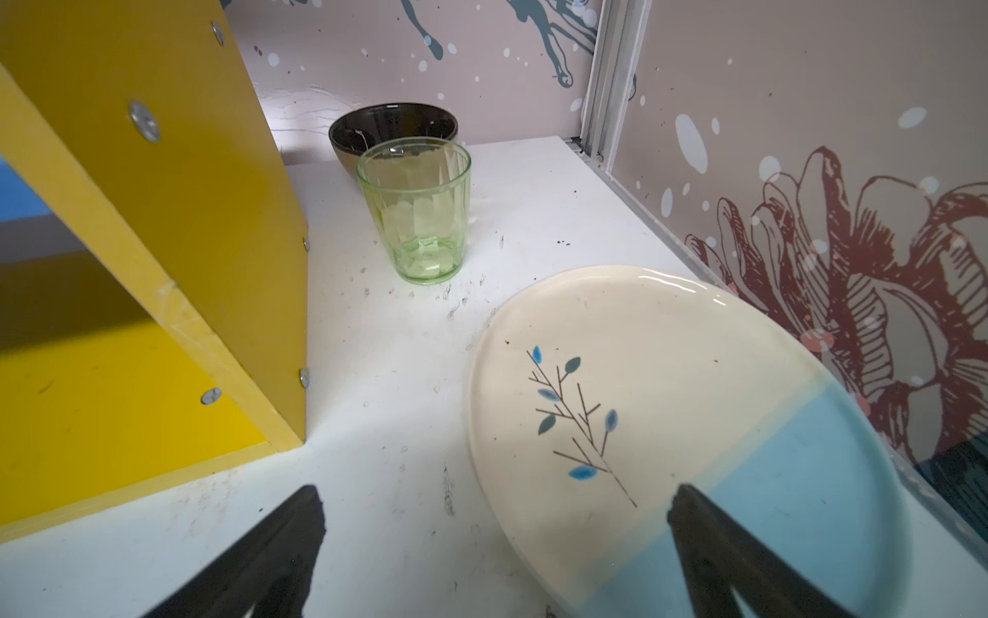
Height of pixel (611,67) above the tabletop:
7.0 centimeters
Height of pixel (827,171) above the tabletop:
7.3 centimeters
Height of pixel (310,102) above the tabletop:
3.7 centimeters
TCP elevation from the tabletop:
7.7 centimeters
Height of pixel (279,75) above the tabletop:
6.4 centimeters
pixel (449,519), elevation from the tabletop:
0.0 centimeters
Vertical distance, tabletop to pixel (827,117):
10.0 centimeters
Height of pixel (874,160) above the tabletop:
9.0 centimeters
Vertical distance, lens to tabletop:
18.1 centimeters
